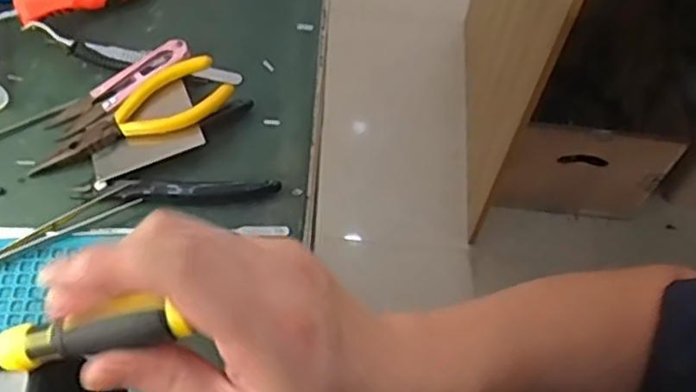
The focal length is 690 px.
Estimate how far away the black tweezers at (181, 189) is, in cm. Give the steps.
Edge pixels: (105, 189), (281, 188)
True size across the view ≈ 10.7 cm
Size in the image = √((281 − 105)² + (189 − 188)²) = 176 px
Depth = focal length × true size ÷ size in the image = 690 × 10.7 ÷ 176 = 41.9 cm
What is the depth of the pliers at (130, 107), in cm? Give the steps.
Edge pixels: (29, 175), (209, 55)
True size across the view ≈ 13.7 cm
Size in the image = √((209 − 29)² + (175 − 55)²) = 216 px
Depth = focal length × true size ÷ size in the image = 690 × 13.7 ÷ 216 = 43.8 cm
